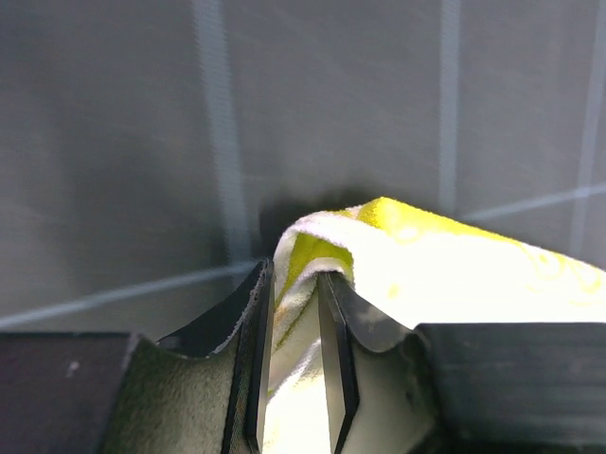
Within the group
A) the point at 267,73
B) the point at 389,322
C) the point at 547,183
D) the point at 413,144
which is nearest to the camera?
the point at 389,322

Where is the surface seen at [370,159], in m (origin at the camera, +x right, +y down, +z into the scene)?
(0.028, -0.030, 0.159)

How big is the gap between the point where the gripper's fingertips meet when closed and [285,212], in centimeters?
2.5

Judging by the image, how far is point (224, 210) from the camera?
0.14 m

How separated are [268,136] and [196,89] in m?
0.03

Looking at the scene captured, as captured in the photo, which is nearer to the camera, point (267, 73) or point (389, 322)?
point (389, 322)

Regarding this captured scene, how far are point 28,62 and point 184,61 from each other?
4.4 centimetres

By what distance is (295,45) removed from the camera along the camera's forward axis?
0.446ft

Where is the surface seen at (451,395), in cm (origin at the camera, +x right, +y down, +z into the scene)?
(1.2, 1.4, 3.1)

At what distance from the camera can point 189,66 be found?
0.408ft

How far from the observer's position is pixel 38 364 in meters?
0.03

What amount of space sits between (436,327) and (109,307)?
5.06 inches

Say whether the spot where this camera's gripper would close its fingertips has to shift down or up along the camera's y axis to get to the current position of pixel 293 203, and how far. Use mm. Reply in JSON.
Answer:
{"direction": "up", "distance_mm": 28}

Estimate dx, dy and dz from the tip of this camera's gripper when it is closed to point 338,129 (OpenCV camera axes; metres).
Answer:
(0.017, -0.059, 0.001)

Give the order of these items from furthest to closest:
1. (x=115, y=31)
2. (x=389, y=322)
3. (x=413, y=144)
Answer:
1. (x=413, y=144)
2. (x=115, y=31)
3. (x=389, y=322)

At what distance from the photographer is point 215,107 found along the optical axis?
13.0 centimetres

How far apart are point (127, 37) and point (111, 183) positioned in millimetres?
47

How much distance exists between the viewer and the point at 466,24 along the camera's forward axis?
16.1 cm

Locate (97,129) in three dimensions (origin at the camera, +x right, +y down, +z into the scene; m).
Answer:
(-0.066, -0.032, 0.118)

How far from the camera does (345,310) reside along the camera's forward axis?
0.09m

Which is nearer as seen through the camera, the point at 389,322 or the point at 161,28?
the point at 389,322

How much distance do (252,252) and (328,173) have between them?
44mm

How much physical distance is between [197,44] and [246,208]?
0.06m

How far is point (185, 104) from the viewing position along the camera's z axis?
4.98 inches

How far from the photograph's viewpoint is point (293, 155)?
14.5 centimetres

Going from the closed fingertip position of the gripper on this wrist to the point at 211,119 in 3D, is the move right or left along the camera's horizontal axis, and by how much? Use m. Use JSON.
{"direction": "left", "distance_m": 0.029}

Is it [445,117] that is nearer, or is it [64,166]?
[64,166]
